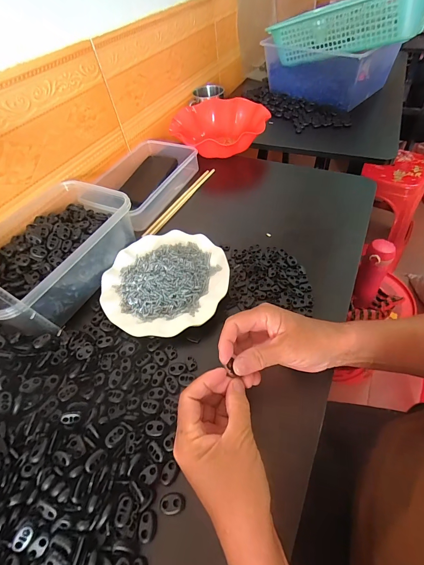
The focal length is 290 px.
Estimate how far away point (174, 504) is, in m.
0.268
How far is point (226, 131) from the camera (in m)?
0.669
